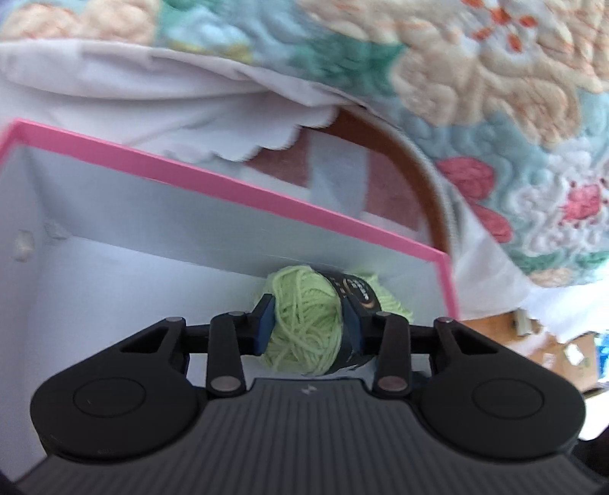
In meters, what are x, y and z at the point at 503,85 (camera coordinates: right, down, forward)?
(0.101, -0.077, 0.105)

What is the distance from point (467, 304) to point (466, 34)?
0.929 feet

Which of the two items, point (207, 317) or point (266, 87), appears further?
point (207, 317)

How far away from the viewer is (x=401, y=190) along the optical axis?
0.221 meters

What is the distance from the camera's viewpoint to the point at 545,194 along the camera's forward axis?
0.491 feet

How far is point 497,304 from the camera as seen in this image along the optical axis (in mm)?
274

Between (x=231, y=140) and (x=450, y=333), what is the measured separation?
0.195 meters

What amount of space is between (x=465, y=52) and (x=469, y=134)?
58mm

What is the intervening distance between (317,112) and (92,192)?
0.156 metres

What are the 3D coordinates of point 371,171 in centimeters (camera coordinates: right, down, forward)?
(5.4, -5.3, 23.1)

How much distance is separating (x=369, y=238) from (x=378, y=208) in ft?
0.287

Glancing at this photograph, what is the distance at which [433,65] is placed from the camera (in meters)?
0.115

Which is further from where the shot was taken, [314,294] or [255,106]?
[255,106]

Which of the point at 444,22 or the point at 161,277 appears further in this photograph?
the point at 161,277

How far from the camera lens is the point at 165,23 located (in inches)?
4.22

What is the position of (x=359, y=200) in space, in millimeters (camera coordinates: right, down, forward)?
(48, -32, 257)

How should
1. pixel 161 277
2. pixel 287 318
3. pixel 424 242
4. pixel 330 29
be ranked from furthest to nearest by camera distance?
pixel 424 242, pixel 161 277, pixel 287 318, pixel 330 29

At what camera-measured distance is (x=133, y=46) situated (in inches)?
4.35

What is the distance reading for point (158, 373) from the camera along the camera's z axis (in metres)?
0.059

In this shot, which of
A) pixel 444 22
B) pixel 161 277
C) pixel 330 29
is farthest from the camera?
pixel 161 277

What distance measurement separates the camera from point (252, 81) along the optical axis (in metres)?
0.161

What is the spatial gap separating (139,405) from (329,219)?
12.3cm

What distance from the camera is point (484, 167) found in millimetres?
161
